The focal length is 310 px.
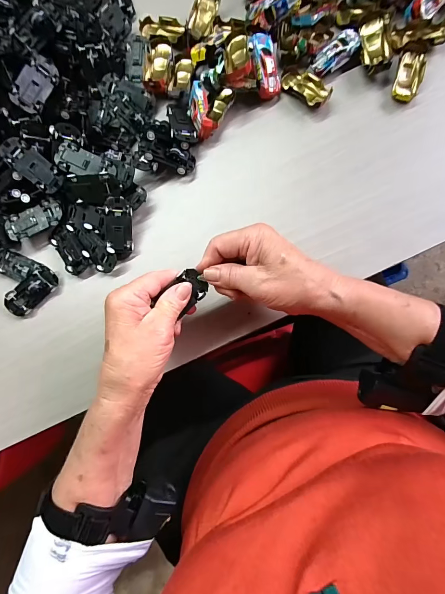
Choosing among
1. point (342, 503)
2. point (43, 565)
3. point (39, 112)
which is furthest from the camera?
point (39, 112)

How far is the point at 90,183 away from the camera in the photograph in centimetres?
33.8

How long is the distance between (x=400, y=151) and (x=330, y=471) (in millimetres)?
338

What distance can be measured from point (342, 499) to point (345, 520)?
0.041 feet

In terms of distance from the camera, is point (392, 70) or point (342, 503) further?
point (392, 70)

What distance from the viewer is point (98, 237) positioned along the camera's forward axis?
0.350 m

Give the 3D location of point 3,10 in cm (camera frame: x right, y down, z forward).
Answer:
(-23.2, -30.3, 32.4)

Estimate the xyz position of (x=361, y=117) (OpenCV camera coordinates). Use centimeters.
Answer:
(16.0, -20.7, 35.3)

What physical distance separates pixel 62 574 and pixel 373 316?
0.313 metres

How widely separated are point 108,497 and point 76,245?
0.842 ft

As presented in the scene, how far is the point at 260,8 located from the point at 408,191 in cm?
27.1

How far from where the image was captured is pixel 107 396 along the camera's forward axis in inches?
9.28

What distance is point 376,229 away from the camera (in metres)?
0.339

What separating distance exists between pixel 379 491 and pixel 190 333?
21.4 cm

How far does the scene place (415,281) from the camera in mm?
1024

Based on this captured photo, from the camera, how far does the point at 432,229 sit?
32.8cm

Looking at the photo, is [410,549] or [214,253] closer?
[410,549]

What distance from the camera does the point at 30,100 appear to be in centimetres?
33.7

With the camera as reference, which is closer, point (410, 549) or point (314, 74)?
point (410, 549)

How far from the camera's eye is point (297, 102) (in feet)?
1.192

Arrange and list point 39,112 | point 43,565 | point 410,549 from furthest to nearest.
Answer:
point 39,112, point 43,565, point 410,549

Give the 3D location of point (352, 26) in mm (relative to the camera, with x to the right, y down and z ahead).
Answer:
(153, -318, 360)

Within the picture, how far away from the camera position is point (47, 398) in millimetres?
347
